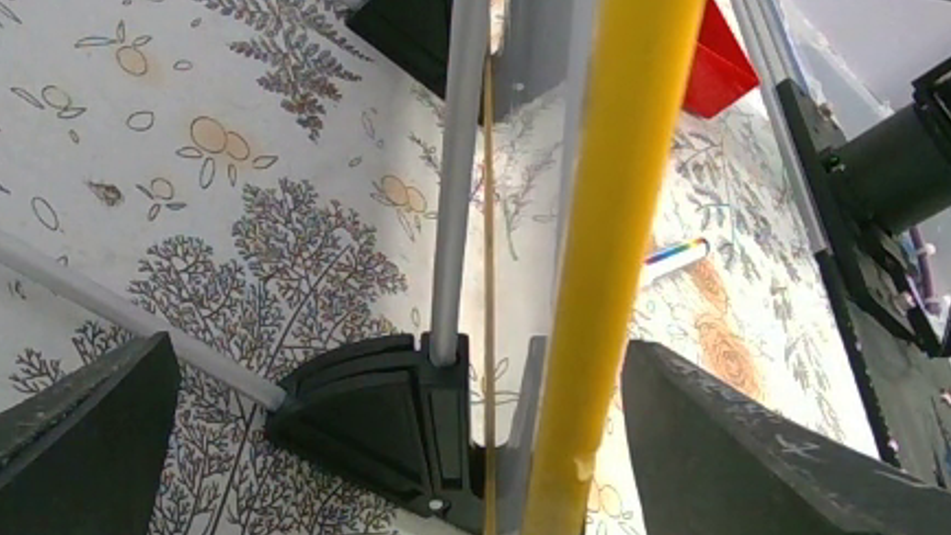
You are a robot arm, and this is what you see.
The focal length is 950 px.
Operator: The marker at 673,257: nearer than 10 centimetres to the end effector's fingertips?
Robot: No
